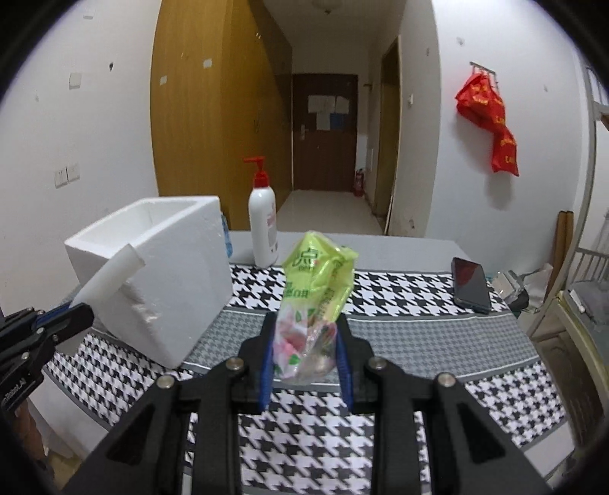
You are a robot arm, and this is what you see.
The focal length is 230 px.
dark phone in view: Yes.
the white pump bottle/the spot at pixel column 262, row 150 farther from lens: The spot at pixel column 262, row 150.
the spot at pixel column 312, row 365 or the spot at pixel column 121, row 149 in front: The spot at pixel column 312, row 365.
